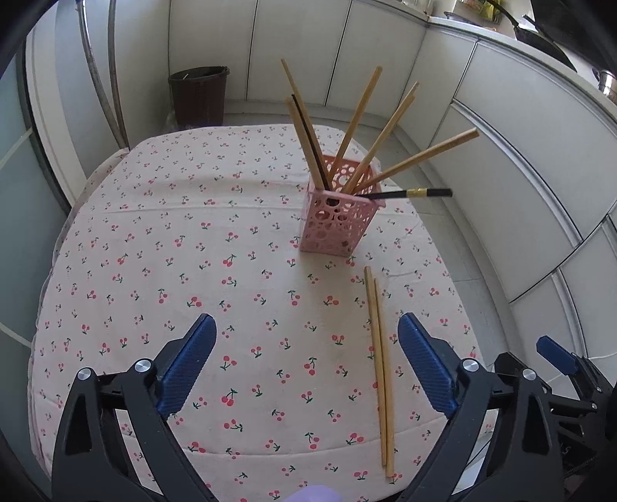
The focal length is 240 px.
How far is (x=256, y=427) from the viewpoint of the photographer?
0.561 feet

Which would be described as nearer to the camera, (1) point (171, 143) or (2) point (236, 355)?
(2) point (236, 355)

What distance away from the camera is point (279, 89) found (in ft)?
3.12

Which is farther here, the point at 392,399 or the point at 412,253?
the point at 412,253

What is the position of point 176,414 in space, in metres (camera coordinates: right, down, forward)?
(-0.124, 0.153, 0.160)

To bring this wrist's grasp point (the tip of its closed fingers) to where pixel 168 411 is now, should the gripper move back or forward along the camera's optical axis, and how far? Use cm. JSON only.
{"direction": "back", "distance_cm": 7.4}

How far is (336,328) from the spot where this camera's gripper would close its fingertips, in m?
0.12

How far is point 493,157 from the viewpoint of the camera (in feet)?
1.84

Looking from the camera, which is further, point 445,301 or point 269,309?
point 445,301

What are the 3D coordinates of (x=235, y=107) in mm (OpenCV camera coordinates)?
(-363, -723, 992)

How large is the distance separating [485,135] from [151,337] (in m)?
0.98

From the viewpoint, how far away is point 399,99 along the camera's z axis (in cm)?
102.7

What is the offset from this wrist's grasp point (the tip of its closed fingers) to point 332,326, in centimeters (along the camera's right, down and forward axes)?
(2.6, 4.3, 11.4)

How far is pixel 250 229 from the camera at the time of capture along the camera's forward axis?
0.30 meters

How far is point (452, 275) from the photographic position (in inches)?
26.05

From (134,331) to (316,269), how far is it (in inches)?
8.84

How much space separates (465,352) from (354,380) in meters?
0.16

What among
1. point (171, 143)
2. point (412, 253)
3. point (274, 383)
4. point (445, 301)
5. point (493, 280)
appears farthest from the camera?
point (493, 280)

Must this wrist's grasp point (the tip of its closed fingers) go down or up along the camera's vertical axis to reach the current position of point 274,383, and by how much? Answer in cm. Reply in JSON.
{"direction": "down", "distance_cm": 8.9}

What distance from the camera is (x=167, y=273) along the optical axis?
242mm

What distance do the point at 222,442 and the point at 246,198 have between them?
1.013 feet

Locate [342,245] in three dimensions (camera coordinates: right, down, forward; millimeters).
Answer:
(40, -8, 283)

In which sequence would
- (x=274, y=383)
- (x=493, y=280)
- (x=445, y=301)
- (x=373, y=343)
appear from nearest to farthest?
(x=274, y=383) < (x=373, y=343) < (x=445, y=301) < (x=493, y=280)

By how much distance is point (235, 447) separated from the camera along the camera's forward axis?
6.08 inches

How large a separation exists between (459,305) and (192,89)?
99.1cm

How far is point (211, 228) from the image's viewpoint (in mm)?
291

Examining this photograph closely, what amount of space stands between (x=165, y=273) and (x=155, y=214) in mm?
105
